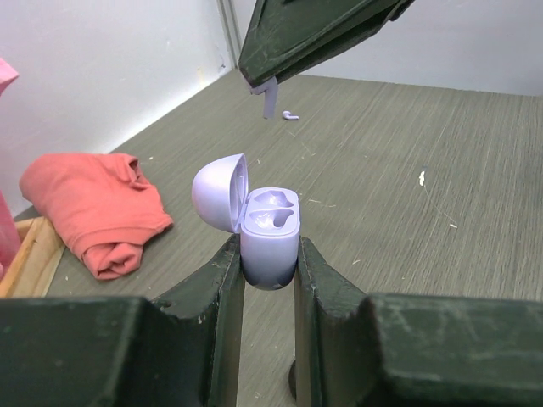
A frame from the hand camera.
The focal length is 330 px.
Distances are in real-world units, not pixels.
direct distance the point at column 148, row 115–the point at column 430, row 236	0.617 m
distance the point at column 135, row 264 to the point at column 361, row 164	0.340 m
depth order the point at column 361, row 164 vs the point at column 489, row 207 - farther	the point at column 361, row 164
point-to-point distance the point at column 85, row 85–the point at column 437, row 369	0.721 m
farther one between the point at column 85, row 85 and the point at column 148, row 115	the point at column 148, row 115
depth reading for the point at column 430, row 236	0.378 m
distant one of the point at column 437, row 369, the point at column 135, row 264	the point at column 135, row 264
